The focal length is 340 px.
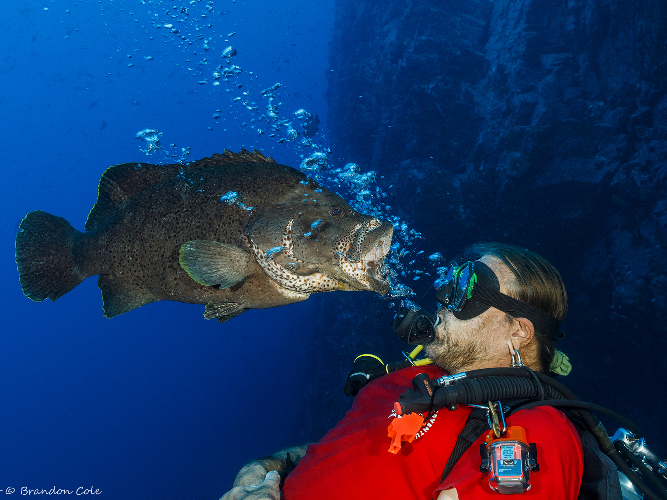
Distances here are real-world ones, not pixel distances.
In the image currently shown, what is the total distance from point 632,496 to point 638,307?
10963 millimetres

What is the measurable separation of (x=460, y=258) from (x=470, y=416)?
146cm

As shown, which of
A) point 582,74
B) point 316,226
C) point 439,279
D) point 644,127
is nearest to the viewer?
point 316,226

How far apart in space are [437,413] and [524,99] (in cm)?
1544

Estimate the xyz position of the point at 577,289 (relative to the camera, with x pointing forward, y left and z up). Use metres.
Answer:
(11.32, -8.30, -1.34)

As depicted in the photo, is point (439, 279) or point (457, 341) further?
point (439, 279)

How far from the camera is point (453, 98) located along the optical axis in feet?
52.0

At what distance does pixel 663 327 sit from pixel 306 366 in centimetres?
2548

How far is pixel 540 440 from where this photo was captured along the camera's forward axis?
1515mm

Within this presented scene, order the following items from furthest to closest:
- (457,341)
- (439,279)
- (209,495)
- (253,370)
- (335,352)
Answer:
(253,370) → (209,495) → (335,352) → (439,279) → (457,341)

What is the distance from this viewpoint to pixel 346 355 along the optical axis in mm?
19604

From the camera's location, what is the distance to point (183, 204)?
2.25m

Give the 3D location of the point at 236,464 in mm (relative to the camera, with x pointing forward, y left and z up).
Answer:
(38465, 11095, -24440)

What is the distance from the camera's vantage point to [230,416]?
47.6 meters

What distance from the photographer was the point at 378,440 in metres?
2.11

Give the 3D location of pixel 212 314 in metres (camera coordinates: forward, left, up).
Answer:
(2.12, 0.76, -0.40)

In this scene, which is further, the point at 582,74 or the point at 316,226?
the point at 582,74

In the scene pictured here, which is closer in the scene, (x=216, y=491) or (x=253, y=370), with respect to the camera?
(x=216, y=491)

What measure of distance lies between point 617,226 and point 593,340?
380cm

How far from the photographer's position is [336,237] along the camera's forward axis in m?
2.02

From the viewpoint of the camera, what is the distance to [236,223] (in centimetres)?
216

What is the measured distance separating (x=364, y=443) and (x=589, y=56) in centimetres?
1660

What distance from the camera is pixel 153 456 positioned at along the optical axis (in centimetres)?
4377
